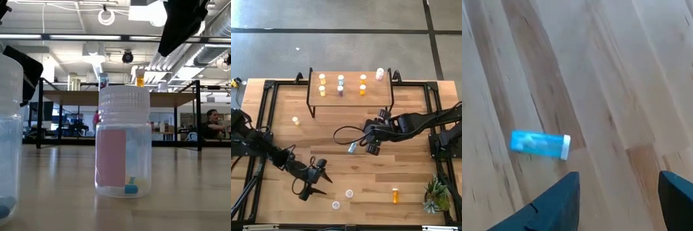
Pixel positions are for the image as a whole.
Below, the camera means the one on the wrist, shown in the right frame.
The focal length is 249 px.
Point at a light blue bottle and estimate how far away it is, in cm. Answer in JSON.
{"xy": [539, 143], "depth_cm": 27.3}
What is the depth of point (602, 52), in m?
0.329
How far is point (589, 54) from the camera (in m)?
0.324
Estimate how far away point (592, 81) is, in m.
0.317
